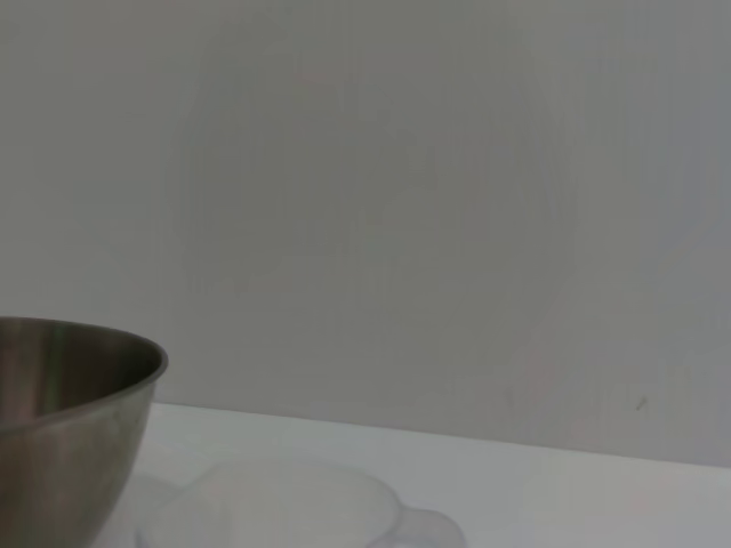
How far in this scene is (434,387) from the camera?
502 mm

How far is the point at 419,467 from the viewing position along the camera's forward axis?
0.445 meters

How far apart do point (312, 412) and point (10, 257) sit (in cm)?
27.1

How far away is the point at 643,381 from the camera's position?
0.472 metres

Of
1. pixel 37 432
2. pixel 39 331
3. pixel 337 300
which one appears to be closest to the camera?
pixel 37 432

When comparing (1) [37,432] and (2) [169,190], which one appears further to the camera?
(2) [169,190]

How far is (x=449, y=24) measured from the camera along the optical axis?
1.475ft

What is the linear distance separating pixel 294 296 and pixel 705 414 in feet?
0.968

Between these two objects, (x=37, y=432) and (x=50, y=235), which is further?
(x=50, y=235)

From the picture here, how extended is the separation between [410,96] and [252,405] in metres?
0.262

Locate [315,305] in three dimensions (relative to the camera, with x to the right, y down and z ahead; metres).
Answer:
(-0.042, 0.022, 0.509)

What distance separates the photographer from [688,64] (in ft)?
1.400

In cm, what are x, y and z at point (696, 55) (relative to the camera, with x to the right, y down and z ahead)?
(19.6, -13.4, 42.4)

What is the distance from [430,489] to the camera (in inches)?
16.20

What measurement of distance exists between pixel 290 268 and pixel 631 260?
0.235 m

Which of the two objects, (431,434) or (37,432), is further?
(431,434)

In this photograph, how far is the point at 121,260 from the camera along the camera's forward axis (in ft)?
1.756

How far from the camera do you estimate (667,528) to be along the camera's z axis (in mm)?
377

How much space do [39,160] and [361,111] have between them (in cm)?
25.4

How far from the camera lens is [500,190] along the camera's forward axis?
0.465 metres

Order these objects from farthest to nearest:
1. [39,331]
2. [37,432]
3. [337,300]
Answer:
[337,300] > [39,331] > [37,432]

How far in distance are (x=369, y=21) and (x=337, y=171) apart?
0.101m

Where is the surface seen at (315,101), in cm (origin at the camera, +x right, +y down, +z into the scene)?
(-4.0, -12.1, 47.8)
